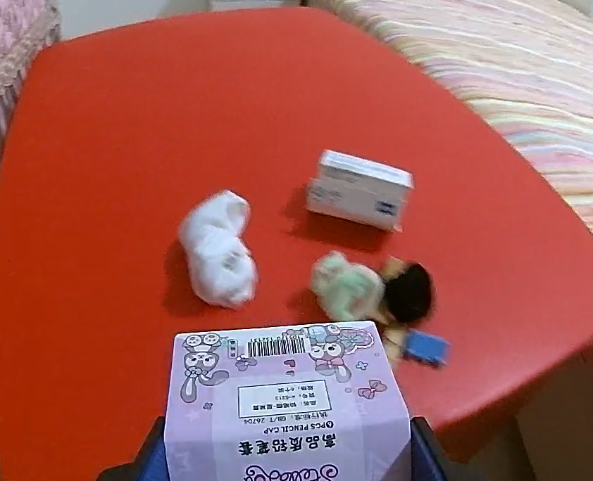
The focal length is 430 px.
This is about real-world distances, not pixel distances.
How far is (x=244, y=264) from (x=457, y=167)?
0.248m

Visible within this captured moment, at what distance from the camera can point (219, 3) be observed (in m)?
1.520

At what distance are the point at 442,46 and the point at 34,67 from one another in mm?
791

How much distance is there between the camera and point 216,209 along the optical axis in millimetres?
276

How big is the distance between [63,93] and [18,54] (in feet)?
0.454

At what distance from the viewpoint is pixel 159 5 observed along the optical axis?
5.776ft

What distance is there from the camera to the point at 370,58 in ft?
1.893

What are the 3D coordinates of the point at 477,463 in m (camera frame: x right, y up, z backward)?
(0.316, -0.368, -0.623)

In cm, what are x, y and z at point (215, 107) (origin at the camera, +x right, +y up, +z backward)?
(-8.4, 14.3, -43.7)

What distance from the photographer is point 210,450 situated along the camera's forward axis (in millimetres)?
94

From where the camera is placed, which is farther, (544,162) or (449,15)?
(449,15)

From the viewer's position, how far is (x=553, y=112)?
699 mm

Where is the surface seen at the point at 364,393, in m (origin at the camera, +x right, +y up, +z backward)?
(0.018, -0.040, -0.108)

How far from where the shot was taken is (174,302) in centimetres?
26.3

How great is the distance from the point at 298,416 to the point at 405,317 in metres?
0.170

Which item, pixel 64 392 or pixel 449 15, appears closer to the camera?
pixel 64 392

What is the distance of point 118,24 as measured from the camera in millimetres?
1772

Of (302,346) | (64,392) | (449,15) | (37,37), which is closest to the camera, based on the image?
(302,346)

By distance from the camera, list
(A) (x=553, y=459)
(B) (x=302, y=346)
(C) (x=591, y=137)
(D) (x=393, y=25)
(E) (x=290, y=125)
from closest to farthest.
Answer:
(B) (x=302, y=346)
(E) (x=290, y=125)
(A) (x=553, y=459)
(C) (x=591, y=137)
(D) (x=393, y=25)

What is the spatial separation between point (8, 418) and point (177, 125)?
30.4 centimetres

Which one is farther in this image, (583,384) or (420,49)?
(420,49)

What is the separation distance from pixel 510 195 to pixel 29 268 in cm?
41.7

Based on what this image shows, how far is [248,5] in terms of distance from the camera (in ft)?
5.059
